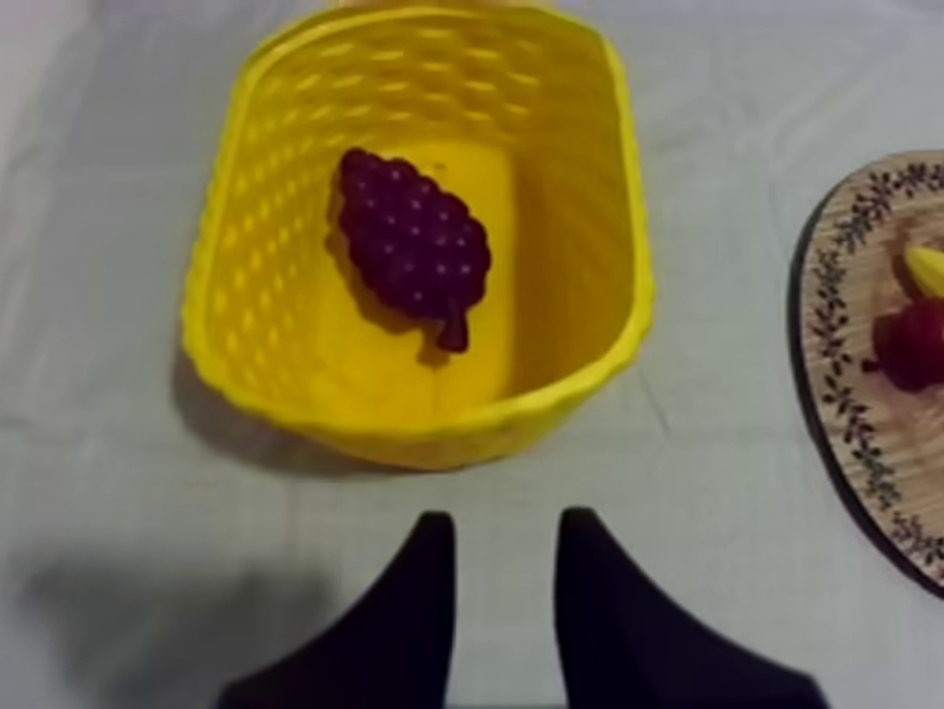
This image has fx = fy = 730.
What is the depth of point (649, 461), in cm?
37.0
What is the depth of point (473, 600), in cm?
34.2
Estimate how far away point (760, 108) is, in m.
0.46
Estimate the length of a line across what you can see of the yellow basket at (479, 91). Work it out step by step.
Actual size ≈ 19.0 cm
Edge pixels: (200, 238), (645, 238)
Size in the image = 645 - 200 = 445 px
